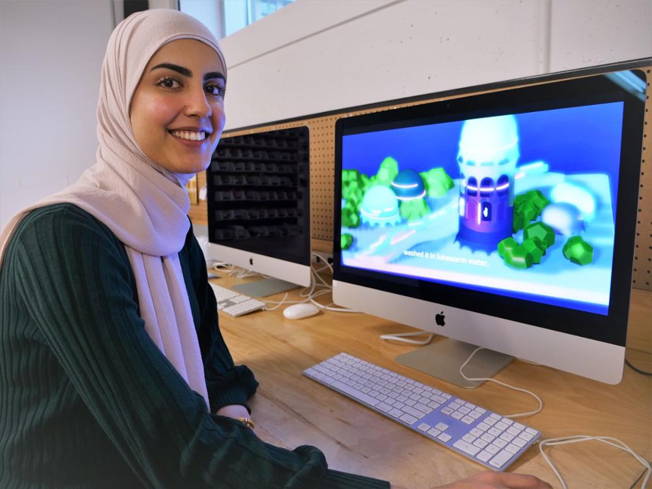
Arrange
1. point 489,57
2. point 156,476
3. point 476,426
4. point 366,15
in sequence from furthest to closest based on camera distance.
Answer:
point 366,15 → point 489,57 → point 476,426 → point 156,476

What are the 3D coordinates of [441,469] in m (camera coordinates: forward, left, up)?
(0.57, -0.16, -0.31)

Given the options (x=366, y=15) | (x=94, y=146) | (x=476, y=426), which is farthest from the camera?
(x=94, y=146)

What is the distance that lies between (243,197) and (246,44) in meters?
0.96

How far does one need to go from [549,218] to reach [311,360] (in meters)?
0.56

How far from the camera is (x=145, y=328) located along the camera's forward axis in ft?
2.00

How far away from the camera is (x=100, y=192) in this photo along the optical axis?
0.61 m

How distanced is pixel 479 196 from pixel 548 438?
1.36 feet

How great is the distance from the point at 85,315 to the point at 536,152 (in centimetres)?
71

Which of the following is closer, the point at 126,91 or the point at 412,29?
the point at 126,91

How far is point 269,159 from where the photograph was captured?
132 centimetres

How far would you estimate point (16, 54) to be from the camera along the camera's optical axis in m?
2.98

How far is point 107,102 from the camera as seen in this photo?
2.48 feet

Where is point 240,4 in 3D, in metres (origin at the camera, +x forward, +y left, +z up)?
(2.63, 0.55, 1.53)

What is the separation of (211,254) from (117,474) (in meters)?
1.18

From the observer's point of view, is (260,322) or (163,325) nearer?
(163,325)

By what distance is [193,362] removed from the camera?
71cm

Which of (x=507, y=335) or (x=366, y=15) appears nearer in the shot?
(x=507, y=335)

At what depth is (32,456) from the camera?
1.71 feet

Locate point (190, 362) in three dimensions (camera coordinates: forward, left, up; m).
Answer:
(0.71, 0.23, -0.20)

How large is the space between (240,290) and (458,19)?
111 centimetres

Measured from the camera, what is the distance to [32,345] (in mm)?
517

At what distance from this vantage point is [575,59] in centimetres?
100
